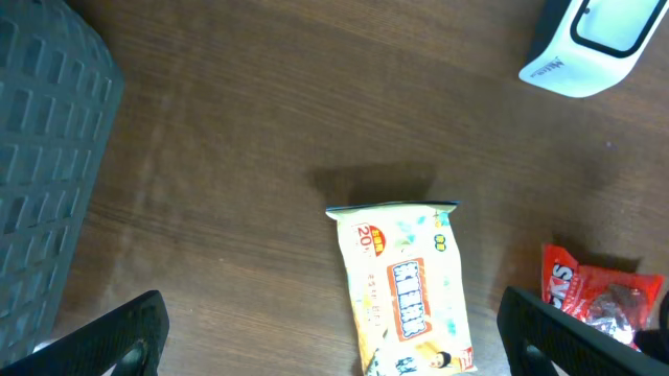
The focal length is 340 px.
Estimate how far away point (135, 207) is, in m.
0.36
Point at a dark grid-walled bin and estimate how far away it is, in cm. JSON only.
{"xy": [61, 79], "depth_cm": 23.7}
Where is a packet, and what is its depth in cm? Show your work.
Position in the image: (398, 245)
Endpoints: (350, 295), (461, 283)
Size in the image = √((461 − 350)² + (295 − 283)²) = 112 px
Real size ≈ 11.4 cm
Depth = focal length × real size ÷ size in the image = 340 × 11.4 ÷ 112 = 34.6 cm
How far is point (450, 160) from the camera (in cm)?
38.6
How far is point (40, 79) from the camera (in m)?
0.22
